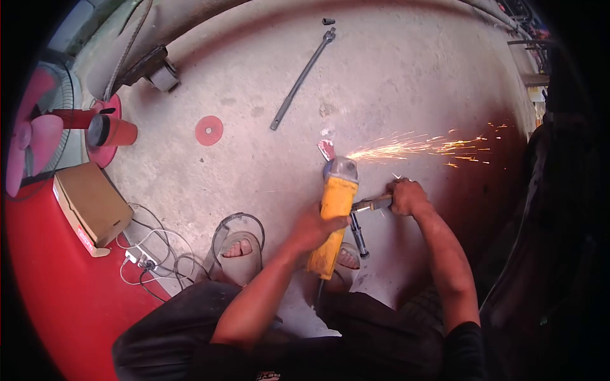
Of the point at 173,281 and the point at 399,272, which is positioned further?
the point at 399,272

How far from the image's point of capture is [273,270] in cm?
32.4

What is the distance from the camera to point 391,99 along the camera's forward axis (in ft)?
1.633

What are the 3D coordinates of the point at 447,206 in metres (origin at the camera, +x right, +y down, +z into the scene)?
(0.564, 0.030, 0.601)

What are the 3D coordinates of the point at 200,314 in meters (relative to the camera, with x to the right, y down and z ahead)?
(-0.219, 0.249, 0.318)

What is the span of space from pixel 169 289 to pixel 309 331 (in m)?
0.560

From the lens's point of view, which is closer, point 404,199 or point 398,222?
point 404,199

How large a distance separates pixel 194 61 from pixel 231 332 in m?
0.667

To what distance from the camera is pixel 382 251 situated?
0.609 metres

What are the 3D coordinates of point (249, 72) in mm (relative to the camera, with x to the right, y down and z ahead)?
(-144, -341, 430)

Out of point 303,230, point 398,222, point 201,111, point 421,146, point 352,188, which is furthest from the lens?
point 398,222

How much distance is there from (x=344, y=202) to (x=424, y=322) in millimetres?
450

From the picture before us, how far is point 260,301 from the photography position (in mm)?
305

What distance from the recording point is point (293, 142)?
1.602 feet

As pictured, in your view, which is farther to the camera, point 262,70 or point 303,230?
point 262,70

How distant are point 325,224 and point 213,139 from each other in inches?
13.90

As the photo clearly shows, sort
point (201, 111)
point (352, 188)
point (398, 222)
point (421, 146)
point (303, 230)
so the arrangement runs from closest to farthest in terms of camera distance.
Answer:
point (303, 230)
point (352, 188)
point (201, 111)
point (421, 146)
point (398, 222)

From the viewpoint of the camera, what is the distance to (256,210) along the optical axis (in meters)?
0.513

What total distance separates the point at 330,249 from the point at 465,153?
2.109 ft

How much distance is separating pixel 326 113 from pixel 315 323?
0.729 m

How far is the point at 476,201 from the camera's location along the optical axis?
0.577m

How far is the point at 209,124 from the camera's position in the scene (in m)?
0.437

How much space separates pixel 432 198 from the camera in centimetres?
60.6
